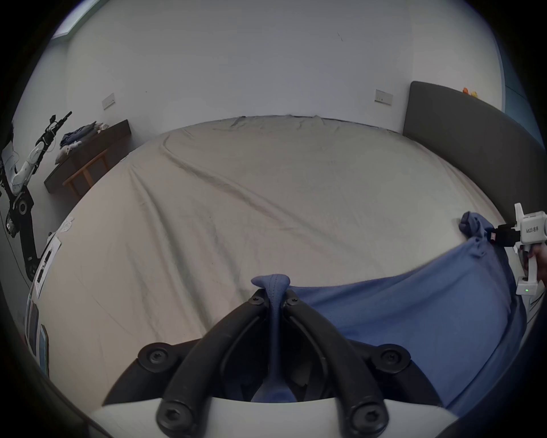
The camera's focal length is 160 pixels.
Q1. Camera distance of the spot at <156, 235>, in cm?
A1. 22.3 centimetres from the camera.

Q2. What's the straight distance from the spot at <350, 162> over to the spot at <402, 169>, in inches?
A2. They're about 7.9 inches apart.

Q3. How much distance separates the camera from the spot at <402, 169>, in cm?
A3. Approximately 40.2 centimetres.

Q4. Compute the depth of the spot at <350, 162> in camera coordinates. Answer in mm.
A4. Approximately 408 millimetres.

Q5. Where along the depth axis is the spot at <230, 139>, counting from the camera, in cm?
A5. I'd estimate 56.8 centimetres.

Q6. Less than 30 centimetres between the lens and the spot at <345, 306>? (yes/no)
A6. yes

